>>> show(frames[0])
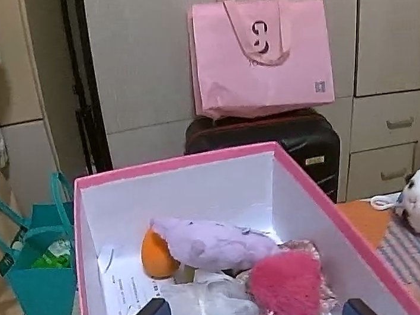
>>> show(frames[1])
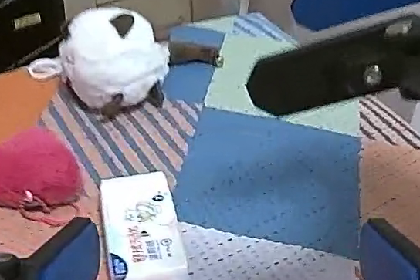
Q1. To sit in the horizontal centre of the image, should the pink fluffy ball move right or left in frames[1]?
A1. right

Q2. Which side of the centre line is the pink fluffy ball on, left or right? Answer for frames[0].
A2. right

